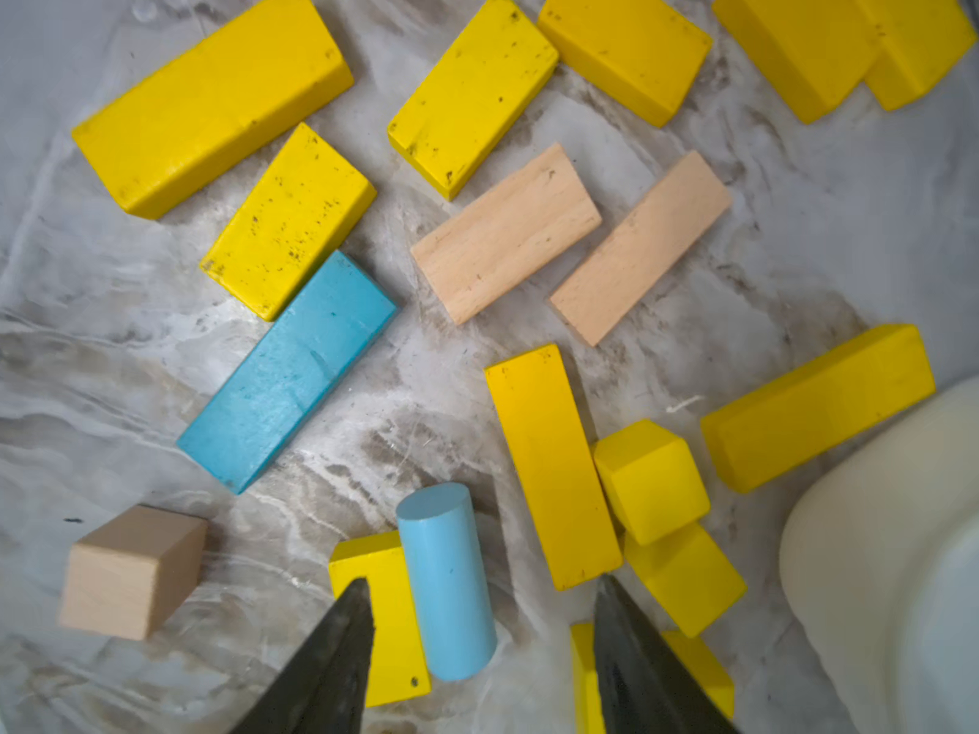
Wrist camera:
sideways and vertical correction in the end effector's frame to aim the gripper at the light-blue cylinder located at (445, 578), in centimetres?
The in-plane displacement from the gripper axis to the light-blue cylinder located at (445, 578) amounts to 1.5 cm left and 4.2 cm down.

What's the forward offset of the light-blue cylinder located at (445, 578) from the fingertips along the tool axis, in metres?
For the fingertips to be even with the light-blue cylinder located at (445, 578), the arm must advance 0.037 m.

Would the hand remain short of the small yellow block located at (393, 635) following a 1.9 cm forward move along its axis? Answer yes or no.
Yes

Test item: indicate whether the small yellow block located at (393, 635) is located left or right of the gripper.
Relative to the gripper, the small yellow block located at (393, 635) is on the left.

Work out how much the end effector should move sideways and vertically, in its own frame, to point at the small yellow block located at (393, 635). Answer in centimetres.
To center the small yellow block located at (393, 635) on the tool axis, the gripper moves 3.7 cm left and 7.3 cm down.

